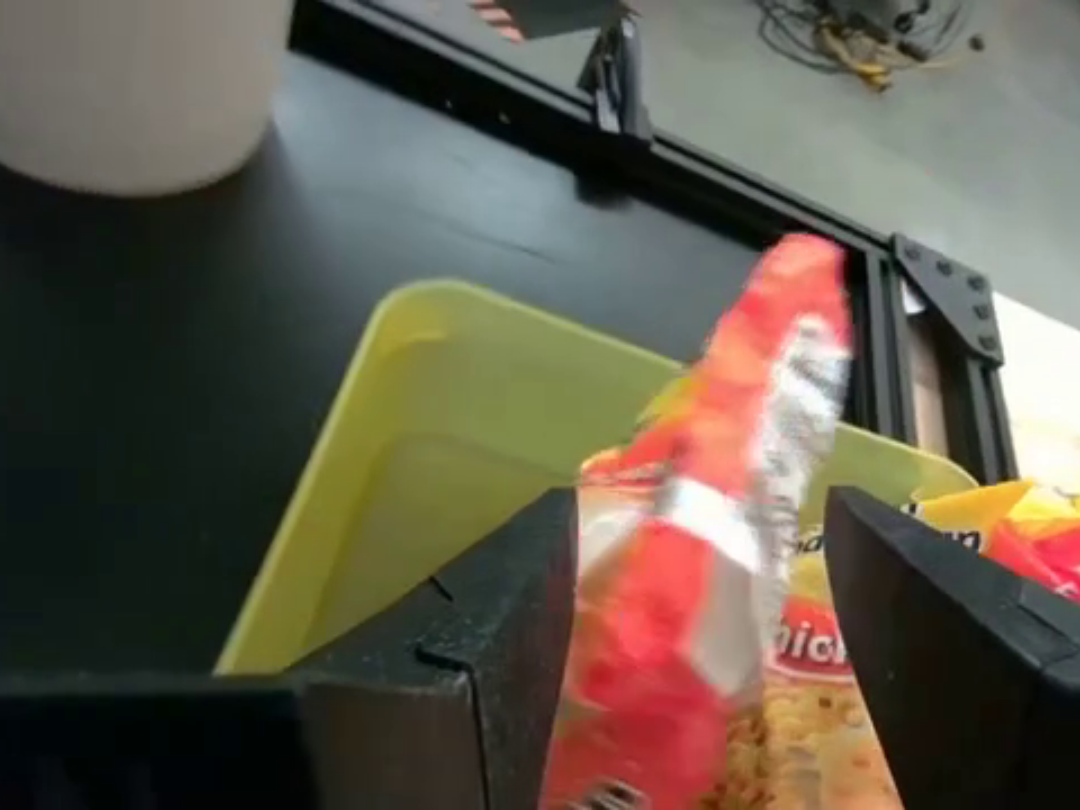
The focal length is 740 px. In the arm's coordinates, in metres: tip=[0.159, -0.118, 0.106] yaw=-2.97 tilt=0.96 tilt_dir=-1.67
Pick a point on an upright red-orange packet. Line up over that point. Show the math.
Upright red-orange packet: at (721, 541)
Where the gripper would land: (710, 533)
Offset right in the picture ≈ 0.002 m
Offset up in the picture ≈ 0.000 m
Picture right, in the arm's axes = (cos(yaw), sin(yaw)) = (cos(-2.97), sin(-2.97)) = (-0.985, -0.171)
Picture up, in the arm's axes = (-sin(yaw), cos(yaw)) = (0.171, -0.985)
Move = offset right × picture right + offset up × picture up = 0.002 × (-0.985, -0.171) + 0.000 × (0.171, -0.985) = (-0.002, 0.000) m
Goal = tip + move = (0.159, -0.118) + (-0.002, 0.000) = (0.157, -0.118) m
Length of the move = √((-0.002)² + 0.000²) = 0.002 m
Lined up to begin with (within 0.02 m)? 0.002 < 0.02, so yes
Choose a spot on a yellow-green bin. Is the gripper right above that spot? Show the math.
Yellow-green bin: at (406, 428)
Where the gripper would land: (710, 533)
Offset right in the picture ≈ -0.046 m
Offset up in the picture ≈ 0.069 m
Picture right, in the arm's axes = (cos(yaw), sin(yaw)) = (cos(-2.97), sin(-2.97)) = (-0.985, -0.171)
Picture up, in the arm's axes = (-sin(yaw), cos(yaw)) = (0.171, -0.985)
Move = offset right × picture right + offset up × picture up = -0.046 × (-0.985, -0.171) + 0.069 × (0.171, -0.985) = (0.057, -0.060) m
Goal = tip + move = (0.159, -0.118) + (0.057, -0.060) = (0.216, -0.178) m
Length of the move = √(0.057² + (-0.060)²) = 0.083 m
Lined up (within 0.02 m)? 0.083 ≥ 0.02, so no
